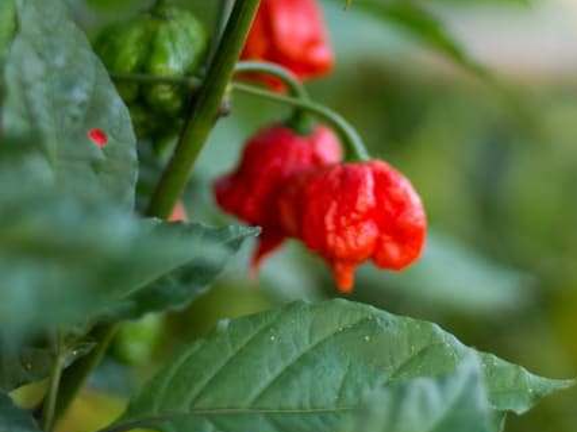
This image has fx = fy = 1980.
<question>How far off is the point at (27, 267) from whoever took this picture (cm)? Roughly is fine. Leave out the unit.</question>
<answer>40</answer>
<question>If I'm looking through this camera, how far away is the pepper stem at pixel (319, 114) (cm)? Roughly is fine. Leave out the unit.</question>
<answer>60</answer>
<question>From the unripe green pepper at pixel (154, 58), how far is the pepper stem at pixel (319, 114) (cm)? Roughly is fine. Leave out the unit.</question>
<answer>5</answer>
<question>How far away from the viewer does the large green leaf at pixel (303, 377) sit (cm)? Roughly is fine. Leave out the unit.</question>
<answer>52</answer>
<question>Tell me how far into the scene the plant stem at pixel (229, 37) sits, measured from the camera. (in cm) Roughly is fine. Leave out the unit.</question>
<answer>53</answer>
<question>Give the depth of the unripe green pepper at pixel (154, 58) relative to the camera. (in cm) Roughly is fine. Leave out the unit.</question>
<answer>59</answer>
<question>How far into the scene is the point at (307, 358), counting from the camera (cm)? Roughly is fine. Leave out the unit.</question>
<answer>52</answer>
